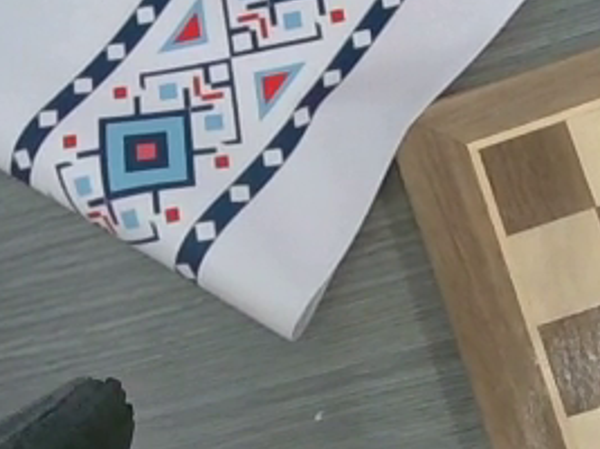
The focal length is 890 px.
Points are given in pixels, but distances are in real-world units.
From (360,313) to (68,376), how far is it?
4.41 inches

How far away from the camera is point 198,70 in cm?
34.0

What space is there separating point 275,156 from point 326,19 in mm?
55

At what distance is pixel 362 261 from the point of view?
316mm

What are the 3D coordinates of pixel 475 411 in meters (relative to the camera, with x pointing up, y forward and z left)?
(-0.065, 0.296, -0.060)

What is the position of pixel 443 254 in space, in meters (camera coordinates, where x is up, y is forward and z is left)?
(-0.010, 0.286, -0.047)

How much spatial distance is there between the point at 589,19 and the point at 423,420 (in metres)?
0.155

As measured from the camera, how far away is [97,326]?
1.102ft

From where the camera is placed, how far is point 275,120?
1.074 ft

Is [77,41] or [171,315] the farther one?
[77,41]

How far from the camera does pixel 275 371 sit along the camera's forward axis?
31.6 centimetres

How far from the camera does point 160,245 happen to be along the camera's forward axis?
1.045 feet

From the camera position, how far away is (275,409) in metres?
0.314

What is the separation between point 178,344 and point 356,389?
6.8 cm

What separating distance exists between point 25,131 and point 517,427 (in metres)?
0.209

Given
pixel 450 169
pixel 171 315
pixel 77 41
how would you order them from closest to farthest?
pixel 450 169, pixel 171 315, pixel 77 41

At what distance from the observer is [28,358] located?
34.1 centimetres

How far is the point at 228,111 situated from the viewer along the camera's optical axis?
1.092 feet

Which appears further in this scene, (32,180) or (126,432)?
(32,180)

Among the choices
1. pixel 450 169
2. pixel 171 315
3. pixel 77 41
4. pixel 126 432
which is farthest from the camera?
pixel 77 41

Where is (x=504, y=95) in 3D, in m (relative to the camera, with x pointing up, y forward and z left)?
(0.042, 0.289, -0.068)

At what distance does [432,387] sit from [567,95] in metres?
0.108

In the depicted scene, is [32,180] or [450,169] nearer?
[450,169]
